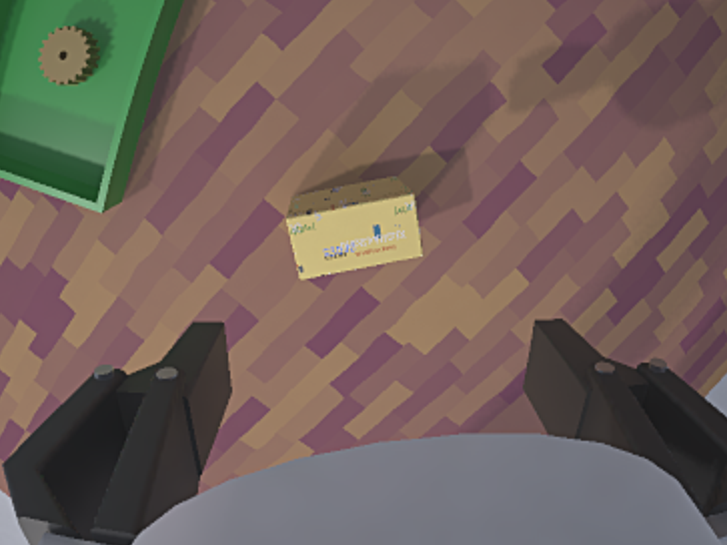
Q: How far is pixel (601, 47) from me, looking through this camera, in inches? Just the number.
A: 13.2
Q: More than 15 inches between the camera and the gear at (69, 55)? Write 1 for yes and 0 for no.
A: 0
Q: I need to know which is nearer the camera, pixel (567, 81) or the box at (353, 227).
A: box at (353, 227)
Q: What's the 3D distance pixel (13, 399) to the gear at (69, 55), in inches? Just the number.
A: 12.7
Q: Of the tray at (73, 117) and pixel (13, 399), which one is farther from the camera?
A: pixel (13, 399)
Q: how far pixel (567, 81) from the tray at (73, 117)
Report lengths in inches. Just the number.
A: 14.6
